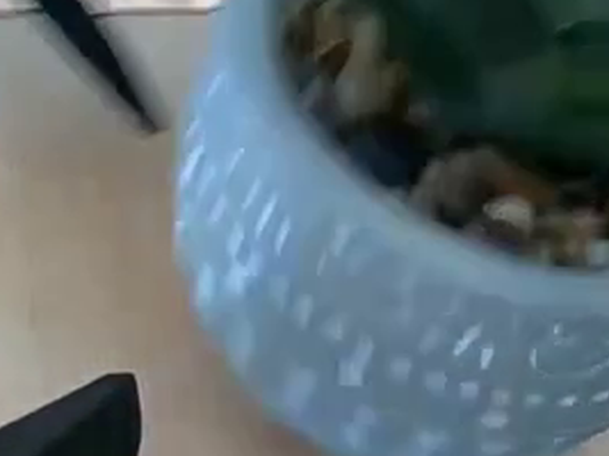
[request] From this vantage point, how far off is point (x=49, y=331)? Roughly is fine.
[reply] 30 cm.
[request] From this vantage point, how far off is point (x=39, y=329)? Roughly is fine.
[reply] 30 cm.
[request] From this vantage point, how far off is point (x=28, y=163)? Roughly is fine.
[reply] 34 cm.
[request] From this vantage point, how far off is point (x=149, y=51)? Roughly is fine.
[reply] 39 cm.
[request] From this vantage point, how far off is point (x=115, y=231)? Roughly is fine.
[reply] 33 cm.
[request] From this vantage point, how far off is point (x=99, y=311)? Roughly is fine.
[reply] 31 cm.
